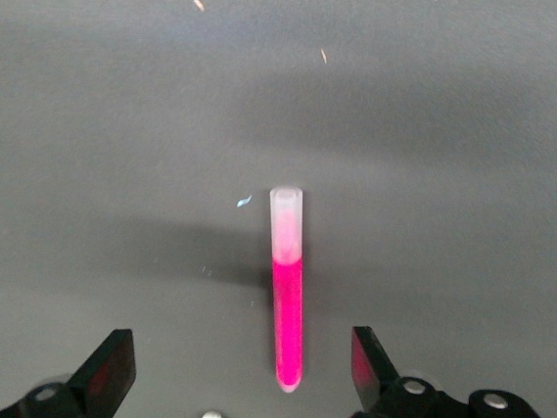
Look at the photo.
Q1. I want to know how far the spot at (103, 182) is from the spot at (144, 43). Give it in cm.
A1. About 7.2 cm.

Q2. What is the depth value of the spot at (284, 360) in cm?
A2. About 22.5 cm.

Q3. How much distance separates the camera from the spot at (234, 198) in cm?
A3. About 18.7 cm.

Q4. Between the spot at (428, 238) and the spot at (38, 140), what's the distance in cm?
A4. About 19.8 cm.

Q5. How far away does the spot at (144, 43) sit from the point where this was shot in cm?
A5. About 15.8 cm.

